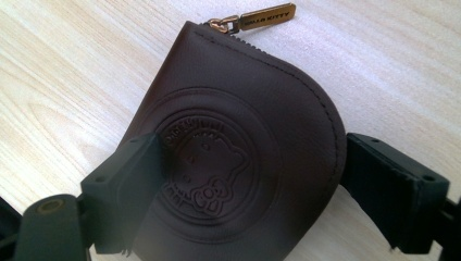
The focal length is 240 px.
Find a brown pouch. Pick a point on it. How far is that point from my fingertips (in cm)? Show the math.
Where the fingertips would meet: at (248, 144), depth ≈ 11.2 cm
Brown pouch: at (240, 114), depth ≈ 8.8 cm
Forward = object depth − fingertip depth = 8.8 − 11.2 = -2.4 cm
Right of the fingertips ≈ -0.5 cm
Down from the fingertips ≈ -1.2 cm
Straight-line distance = √(forward² + right² + down²) = √((-2.4)² + (-0.5)² + (-1.2)²) = 2.7 cm
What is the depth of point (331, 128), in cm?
8.2
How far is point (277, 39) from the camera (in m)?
0.11
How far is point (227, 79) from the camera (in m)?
0.09
